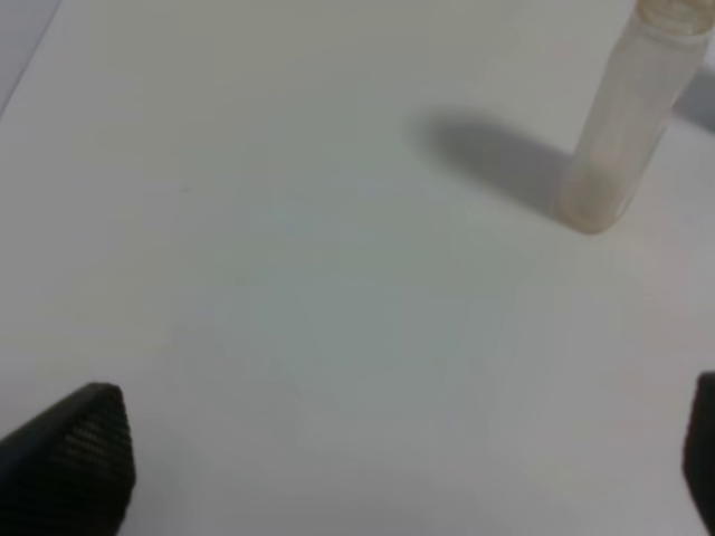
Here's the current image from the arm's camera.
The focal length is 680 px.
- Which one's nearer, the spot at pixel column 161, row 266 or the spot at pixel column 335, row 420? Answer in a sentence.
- The spot at pixel column 335, row 420 is closer.
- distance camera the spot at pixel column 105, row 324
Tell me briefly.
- Close to 351 millimeters.
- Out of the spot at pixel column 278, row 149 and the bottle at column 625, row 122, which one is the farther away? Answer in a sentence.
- That's the spot at pixel column 278, row 149.
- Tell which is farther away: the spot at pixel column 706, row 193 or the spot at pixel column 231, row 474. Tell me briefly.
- The spot at pixel column 706, row 193, I'd say.
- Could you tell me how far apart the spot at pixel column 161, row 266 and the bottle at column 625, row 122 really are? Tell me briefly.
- Around 258 millimeters, point to point.
